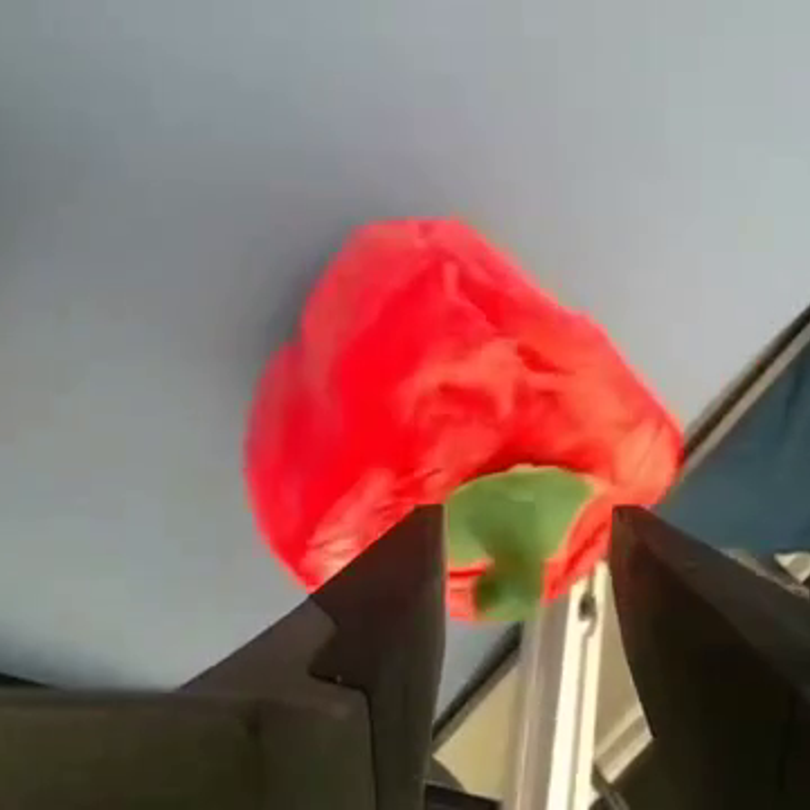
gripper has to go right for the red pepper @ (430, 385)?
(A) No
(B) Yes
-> A
